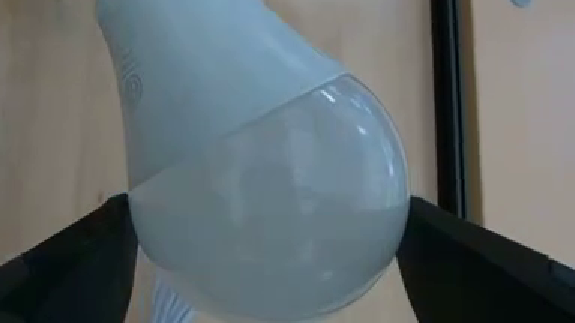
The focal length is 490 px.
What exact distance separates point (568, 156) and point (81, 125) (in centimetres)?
62.1

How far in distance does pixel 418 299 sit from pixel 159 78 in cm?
6.5

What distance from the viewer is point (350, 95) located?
9.3 cm

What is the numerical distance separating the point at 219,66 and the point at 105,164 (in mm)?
219

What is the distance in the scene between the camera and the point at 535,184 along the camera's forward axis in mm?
613

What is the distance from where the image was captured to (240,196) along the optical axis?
0.278 ft

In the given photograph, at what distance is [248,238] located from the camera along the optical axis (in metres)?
0.086

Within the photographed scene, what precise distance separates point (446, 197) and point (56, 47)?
0.371 meters

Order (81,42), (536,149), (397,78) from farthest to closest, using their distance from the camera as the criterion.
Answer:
(536,149) → (397,78) → (81,42)

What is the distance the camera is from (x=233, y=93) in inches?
3.33

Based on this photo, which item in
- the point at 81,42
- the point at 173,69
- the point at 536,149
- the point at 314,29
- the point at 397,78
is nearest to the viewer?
the point at 173,69

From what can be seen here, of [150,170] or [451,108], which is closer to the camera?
[150,170]

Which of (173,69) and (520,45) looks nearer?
(173,69)

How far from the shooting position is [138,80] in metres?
0.089

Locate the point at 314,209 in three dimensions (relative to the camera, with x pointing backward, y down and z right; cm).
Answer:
(-8.7, 0.8, 0.4)

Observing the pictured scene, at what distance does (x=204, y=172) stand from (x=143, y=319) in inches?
9.36

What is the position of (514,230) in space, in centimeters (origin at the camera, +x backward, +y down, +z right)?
(-57.1, 7.3, 24.1)

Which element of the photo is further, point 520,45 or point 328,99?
point 520,45

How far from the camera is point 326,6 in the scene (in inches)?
16.27

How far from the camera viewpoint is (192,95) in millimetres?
85

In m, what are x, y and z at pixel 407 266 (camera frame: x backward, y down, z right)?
(-0.105, 0.021, 0.024)

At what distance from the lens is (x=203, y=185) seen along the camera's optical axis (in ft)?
0.278

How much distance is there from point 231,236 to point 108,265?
0.86 inches
